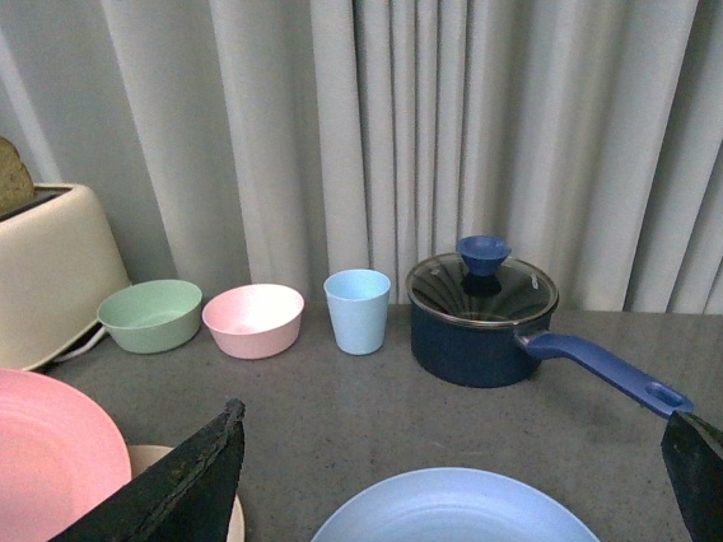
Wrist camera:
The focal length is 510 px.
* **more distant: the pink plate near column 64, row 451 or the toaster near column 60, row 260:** toaster
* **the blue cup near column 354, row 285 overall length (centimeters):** 10.9
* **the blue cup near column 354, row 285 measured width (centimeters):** 6.5
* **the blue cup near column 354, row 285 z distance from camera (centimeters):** 64.6
